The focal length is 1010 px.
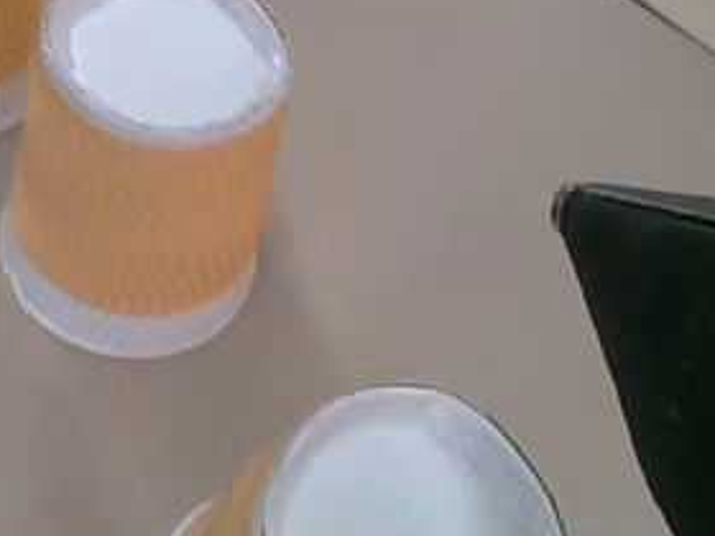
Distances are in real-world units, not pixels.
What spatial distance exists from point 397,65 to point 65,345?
0.147 m

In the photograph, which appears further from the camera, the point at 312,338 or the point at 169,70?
the point at 312,338

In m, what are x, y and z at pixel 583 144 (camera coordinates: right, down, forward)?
(0.070, -0.040, 0.333)

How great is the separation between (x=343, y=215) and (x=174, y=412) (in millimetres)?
78

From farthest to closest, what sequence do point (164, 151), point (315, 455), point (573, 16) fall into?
point (573, 16) → point (164, 151) → point (315, 455)

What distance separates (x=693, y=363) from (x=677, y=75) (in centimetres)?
29.6

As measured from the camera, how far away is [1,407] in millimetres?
233

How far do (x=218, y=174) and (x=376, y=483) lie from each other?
0.250 ft

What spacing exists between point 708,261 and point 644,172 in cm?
25.9

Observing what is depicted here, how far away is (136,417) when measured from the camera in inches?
9.56

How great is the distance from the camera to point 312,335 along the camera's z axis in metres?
0.269

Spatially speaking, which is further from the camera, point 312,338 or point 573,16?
point 573,16

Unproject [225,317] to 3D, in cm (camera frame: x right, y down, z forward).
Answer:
(-3.4, 1.3, 26.2)

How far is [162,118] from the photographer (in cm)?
19.9

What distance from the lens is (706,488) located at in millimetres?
87

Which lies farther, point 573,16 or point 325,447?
point 573,16

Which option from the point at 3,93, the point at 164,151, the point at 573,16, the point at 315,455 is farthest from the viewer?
the point at 573,16

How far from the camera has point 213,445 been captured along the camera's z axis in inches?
9.69

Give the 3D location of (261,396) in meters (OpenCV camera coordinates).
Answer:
(-0.024, 0.032, 0.256)

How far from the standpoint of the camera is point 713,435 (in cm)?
8.6

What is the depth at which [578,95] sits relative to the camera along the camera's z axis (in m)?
0.344

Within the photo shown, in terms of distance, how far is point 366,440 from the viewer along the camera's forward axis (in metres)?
0.173
